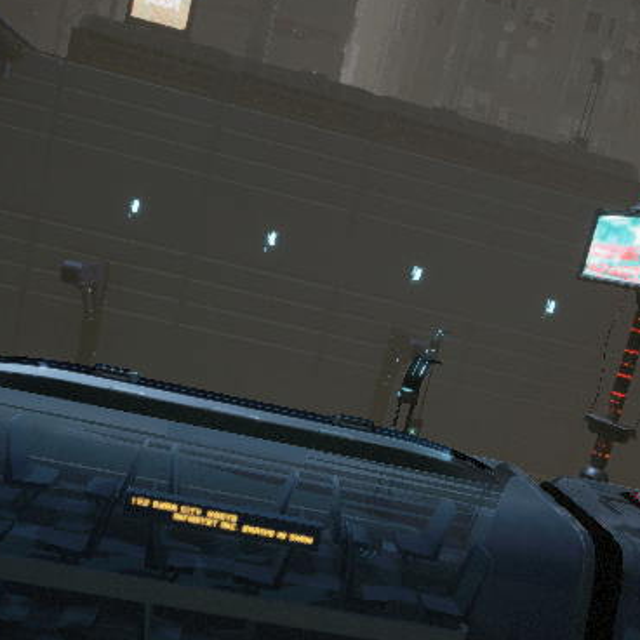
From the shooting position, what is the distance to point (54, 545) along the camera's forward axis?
558 cm

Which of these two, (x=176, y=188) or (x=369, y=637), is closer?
(x=369, y=637)

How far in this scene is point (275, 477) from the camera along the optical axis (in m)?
17.4

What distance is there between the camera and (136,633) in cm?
766

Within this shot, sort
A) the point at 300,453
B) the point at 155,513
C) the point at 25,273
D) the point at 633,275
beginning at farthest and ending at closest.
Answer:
the point at 25,273 > the point at 633,275 > the point at 300,453 > the point at 155,513

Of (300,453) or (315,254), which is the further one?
(315,254)

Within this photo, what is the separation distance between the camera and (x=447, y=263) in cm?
2327

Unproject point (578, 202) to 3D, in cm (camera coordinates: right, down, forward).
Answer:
(1075, -489, 2320)

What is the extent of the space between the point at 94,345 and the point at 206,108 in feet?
33.5

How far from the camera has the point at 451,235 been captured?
23137 millimetres

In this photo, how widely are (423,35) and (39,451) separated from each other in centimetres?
3345

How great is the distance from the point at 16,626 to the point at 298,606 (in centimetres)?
393

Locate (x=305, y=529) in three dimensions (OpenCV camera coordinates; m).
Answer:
(-0.14, 2.05, 5.43)

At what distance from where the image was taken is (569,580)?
20.0 feet

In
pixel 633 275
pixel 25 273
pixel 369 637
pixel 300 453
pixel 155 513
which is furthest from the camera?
pixel 25 273

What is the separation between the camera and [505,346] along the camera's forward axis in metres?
23.8

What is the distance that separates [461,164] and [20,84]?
17361mm

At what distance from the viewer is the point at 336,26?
106ft

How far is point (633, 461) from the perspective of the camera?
25.2m

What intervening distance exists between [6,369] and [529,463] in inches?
924

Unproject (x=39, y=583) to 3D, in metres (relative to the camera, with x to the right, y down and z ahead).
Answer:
(-2.69, 2.52, 5.32)

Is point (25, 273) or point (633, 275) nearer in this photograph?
point (633, 275)

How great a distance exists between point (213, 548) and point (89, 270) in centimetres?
1483
